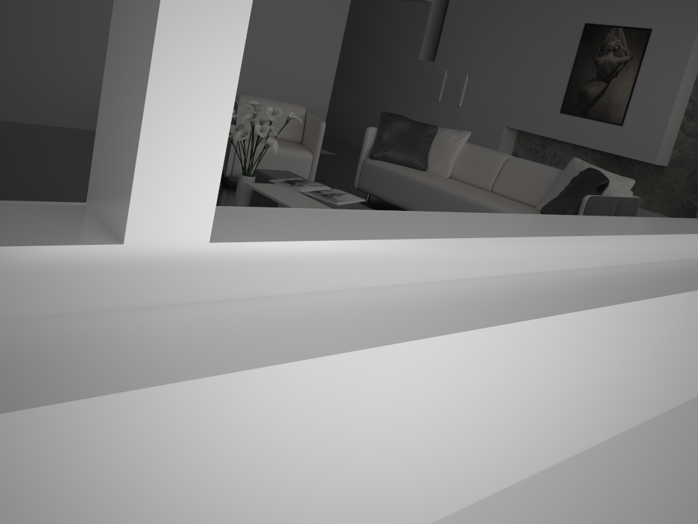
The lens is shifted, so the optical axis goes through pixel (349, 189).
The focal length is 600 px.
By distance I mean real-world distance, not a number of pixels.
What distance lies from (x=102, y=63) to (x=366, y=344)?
6.01 metres

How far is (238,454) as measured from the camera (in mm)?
1098

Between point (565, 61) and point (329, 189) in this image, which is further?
point (565, 61)

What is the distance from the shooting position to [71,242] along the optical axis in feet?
1.60

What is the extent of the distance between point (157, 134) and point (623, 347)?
202 centimetres

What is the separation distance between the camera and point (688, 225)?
144 centimetres

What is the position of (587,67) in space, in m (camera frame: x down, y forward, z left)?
(-1.34, 6.55, -2.60)

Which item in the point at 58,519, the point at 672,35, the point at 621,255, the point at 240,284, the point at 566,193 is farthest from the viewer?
the point at 672,35

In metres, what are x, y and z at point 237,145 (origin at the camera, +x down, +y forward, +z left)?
(-0.36, 4.91, 0.91)

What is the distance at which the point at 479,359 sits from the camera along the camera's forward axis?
1520mm

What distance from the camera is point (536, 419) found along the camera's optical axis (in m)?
1.82

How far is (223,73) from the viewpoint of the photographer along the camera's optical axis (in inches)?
20.6

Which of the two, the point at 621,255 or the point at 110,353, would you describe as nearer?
the point at 110,353

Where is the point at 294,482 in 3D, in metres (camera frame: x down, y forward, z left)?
(0.59, 1.21, 0.11)

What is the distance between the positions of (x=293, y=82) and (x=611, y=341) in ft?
19.0

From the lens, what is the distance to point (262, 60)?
274 inches

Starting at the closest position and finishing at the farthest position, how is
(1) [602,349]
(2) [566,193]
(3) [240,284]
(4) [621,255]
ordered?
(3) [240,284], (4) [621,255], (1) [602,349], (2) [566,193]

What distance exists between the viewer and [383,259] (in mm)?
718

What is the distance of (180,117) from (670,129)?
640 centimetres

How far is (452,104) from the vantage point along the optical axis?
797 cm

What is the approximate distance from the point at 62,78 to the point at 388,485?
5404 mm

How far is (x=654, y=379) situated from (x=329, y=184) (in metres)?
3.89
